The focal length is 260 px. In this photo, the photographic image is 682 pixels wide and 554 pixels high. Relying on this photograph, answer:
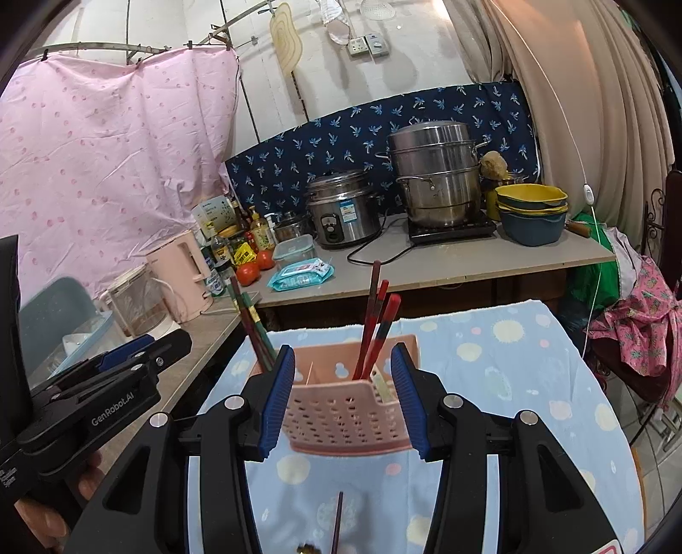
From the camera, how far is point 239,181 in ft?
3.965

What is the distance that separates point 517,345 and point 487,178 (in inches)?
25.90

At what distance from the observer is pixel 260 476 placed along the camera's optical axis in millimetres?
284

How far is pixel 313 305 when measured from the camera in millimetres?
796

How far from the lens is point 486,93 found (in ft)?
2.426

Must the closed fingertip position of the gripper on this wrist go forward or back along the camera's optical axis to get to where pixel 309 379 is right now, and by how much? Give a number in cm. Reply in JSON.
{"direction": "forward", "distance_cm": 17.2}

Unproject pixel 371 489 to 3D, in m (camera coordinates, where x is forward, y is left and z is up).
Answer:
(0.246, -0.034, -0.241)

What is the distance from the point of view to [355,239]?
92.7 centimetres

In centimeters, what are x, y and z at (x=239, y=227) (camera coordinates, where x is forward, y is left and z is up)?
(112.5, 47.1, 26.9)

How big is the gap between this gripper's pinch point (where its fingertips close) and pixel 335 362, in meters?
0.187

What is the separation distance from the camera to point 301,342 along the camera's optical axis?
541 mm

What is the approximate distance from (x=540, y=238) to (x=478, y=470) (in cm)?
76.6

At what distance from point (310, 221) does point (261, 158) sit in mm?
408

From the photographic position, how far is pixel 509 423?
6.7 cm

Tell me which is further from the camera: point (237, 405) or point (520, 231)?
point (520, 231)

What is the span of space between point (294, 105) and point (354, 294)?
101.3 centimetres

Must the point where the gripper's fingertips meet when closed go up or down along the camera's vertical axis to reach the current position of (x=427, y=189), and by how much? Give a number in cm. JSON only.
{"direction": "up", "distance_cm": 32.2}

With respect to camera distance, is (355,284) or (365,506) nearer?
(365,506)

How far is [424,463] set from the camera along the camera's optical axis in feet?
0.852

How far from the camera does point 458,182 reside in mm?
685

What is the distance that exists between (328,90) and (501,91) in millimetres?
776

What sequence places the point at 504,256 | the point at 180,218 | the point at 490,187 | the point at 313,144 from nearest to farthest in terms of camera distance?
1. the point at 504,256
2. the point at 490,187
3. the point at 180,218
4. the point at 313,144

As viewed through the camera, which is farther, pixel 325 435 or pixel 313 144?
pixel 313 144

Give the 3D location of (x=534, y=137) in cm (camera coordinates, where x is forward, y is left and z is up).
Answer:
(71.7, -76.1, 59.2)

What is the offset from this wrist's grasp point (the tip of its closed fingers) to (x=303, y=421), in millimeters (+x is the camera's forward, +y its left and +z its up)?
(150, 47, -122)

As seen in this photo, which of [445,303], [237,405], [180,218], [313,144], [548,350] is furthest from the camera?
[313,144]

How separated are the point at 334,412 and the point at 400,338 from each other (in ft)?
0.354
